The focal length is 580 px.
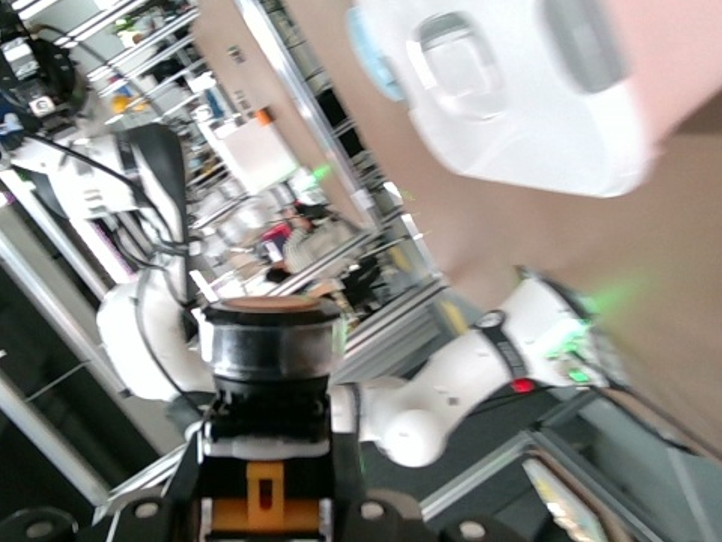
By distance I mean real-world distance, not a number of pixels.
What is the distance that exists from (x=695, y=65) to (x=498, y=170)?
0.194m

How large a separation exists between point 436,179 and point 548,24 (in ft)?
2.833

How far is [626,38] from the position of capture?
0.353 meters

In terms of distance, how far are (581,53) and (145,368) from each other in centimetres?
47.7

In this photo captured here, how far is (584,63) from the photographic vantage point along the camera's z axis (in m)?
0.357

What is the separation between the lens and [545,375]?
1.047m

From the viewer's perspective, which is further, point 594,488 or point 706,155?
point 594,488

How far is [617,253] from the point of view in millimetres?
765

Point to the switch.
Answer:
(269, 351)

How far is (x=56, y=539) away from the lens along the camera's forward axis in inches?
4.11

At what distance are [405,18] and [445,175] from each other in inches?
25.67

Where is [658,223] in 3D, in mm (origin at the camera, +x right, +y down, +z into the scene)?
(321, -52, 652)

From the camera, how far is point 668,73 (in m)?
0.377

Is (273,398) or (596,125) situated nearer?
(273,398)

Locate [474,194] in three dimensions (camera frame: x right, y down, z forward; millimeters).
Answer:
(206, -140, 1083)

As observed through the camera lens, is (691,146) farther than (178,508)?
Yes

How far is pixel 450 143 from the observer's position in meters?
0.617

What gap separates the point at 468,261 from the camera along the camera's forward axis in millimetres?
1373
